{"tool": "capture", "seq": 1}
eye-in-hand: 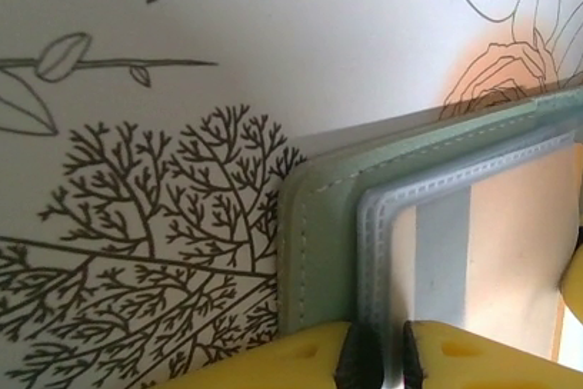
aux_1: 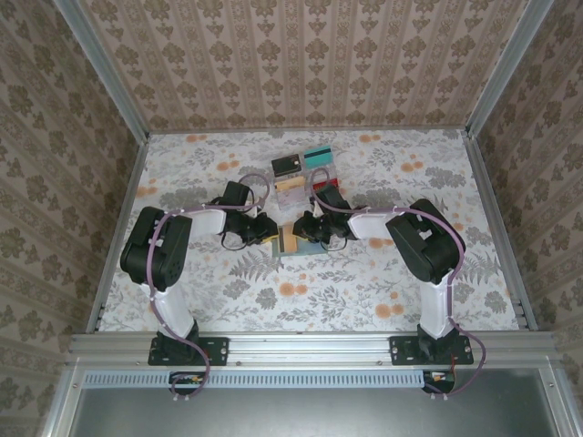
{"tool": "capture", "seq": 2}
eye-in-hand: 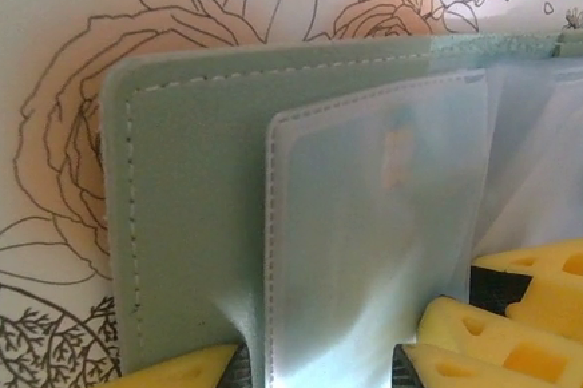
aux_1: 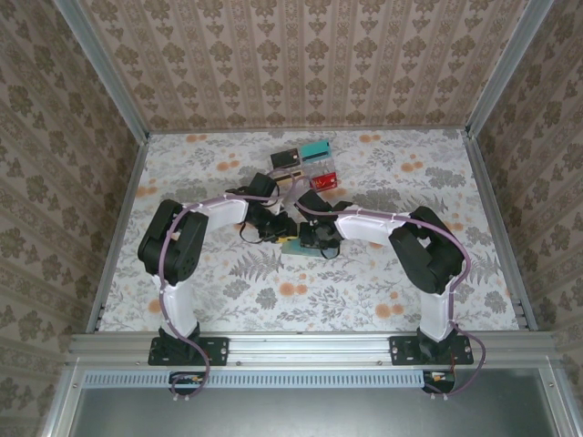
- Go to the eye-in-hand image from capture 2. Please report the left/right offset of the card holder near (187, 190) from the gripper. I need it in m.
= left by 0.019
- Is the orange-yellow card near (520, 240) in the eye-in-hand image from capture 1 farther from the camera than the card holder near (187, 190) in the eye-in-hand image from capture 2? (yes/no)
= yes
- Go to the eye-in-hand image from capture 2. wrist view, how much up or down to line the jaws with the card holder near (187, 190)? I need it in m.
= up by 0.038
